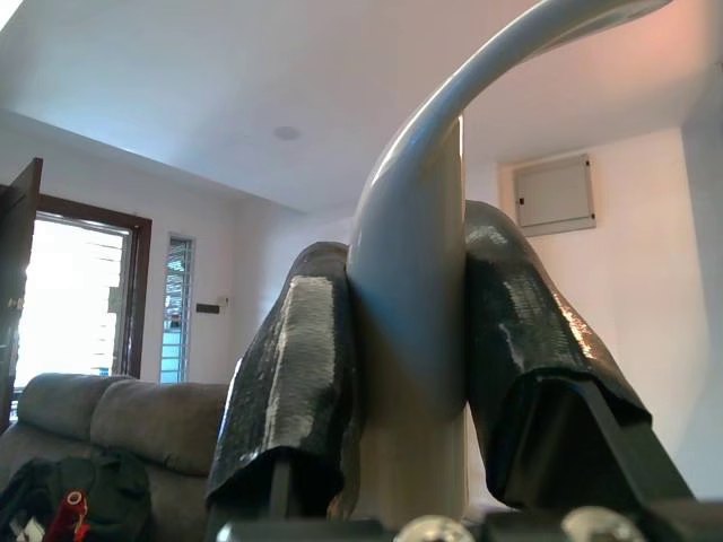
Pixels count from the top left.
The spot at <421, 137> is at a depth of 0.067 metres.
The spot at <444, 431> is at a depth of 0.079 metres.
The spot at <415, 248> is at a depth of 0.069 metres.
